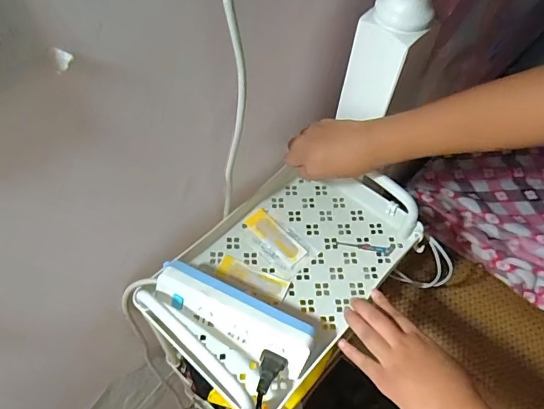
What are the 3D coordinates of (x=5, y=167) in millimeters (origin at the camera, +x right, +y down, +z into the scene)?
(-176, -24, 281)

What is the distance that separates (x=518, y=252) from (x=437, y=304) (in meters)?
0.154

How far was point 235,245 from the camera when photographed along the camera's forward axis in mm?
549

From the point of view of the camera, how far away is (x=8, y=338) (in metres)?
0.386

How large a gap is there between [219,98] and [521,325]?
0.633 meters

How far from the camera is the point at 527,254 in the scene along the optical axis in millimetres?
688

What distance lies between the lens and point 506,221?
2.363ft

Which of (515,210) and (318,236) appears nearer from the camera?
(318,236)

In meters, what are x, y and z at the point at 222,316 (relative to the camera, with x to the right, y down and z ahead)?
(-0.051, 0.115, 0.441)

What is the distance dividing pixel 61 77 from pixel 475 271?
717 mm

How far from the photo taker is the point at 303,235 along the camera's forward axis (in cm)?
56.1

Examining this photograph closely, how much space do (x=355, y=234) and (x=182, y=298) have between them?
9.57 inches

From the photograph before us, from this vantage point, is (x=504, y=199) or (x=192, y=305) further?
(x=504, y=199)

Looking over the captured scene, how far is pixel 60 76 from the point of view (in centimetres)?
27.0

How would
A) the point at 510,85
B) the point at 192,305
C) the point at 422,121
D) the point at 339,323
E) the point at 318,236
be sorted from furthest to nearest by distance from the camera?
the point at 318,236 → the point at 339,323 → the point at 192,305 → the point at 422,121 → the point at 510,85

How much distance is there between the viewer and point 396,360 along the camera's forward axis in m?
0.406

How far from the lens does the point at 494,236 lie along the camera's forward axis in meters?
0.713

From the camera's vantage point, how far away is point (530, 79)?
0.335 m

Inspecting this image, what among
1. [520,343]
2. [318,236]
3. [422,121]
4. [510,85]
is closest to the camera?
[510,85]

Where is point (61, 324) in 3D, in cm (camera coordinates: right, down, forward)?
(-21.5, 12.3, 43.6)

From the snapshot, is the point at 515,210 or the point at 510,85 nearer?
the point at 510,85

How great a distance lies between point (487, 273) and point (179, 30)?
0.656 metres

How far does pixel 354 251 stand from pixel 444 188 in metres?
0.294
